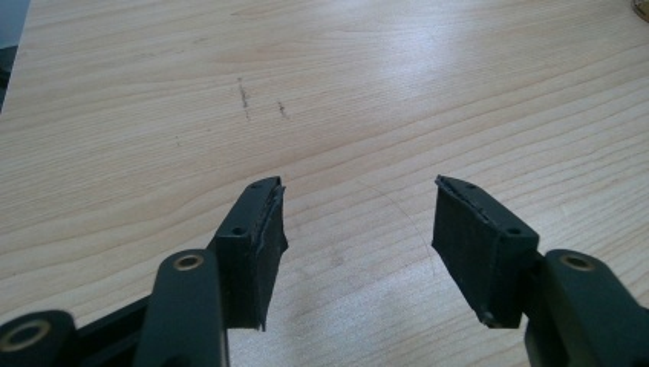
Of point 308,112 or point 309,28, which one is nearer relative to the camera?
point 308,112

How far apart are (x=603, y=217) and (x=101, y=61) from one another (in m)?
0.324

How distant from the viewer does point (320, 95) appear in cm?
21.0

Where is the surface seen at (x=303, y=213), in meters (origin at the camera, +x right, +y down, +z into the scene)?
(-0.010, 0.015, 0.165)

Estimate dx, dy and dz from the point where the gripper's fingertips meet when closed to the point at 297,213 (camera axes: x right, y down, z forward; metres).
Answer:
(-0.023, 0.007, 0.051)

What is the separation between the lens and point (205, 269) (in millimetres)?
66

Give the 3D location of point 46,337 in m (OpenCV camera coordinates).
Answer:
(-0.043, 0.024, 0.051)

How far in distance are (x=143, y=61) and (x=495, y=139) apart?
24.1cm

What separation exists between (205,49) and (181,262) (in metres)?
0.216

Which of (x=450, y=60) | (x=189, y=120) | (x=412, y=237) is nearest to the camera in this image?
(x=412, y=237)

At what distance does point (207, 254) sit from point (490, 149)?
0.164 meters

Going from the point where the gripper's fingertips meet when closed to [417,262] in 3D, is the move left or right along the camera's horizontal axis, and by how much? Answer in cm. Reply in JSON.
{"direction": "right", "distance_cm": 3.2}

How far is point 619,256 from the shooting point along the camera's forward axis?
0.146m

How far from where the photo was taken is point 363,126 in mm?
195

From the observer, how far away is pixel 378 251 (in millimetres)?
152

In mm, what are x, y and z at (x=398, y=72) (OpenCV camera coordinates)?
(49, -74, 219)

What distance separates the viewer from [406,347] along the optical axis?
0.130 metres

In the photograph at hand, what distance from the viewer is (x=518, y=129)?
0.189 m

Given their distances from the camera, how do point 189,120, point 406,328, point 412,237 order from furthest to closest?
point 189,120
point 412,237
point 406,328

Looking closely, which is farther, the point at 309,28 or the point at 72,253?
the point at 309,28

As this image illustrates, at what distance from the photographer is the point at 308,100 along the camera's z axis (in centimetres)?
20.8

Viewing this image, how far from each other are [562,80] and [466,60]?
2.36 inches

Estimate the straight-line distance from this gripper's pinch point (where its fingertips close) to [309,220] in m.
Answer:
0.053

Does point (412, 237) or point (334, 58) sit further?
point (334, 58)

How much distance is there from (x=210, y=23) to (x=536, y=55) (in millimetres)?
240

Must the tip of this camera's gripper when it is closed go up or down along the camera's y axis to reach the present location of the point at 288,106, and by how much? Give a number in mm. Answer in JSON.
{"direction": "up", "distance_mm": 56}

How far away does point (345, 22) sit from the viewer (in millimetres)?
254
